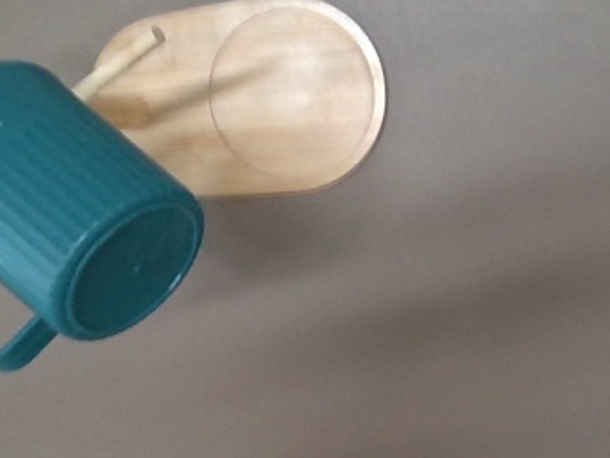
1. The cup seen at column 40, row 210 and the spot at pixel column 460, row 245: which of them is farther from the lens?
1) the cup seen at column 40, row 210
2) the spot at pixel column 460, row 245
2
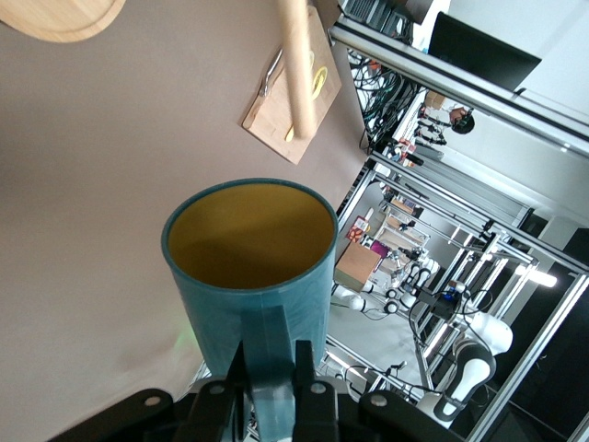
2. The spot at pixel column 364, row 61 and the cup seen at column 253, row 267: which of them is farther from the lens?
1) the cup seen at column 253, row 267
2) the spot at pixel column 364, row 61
2
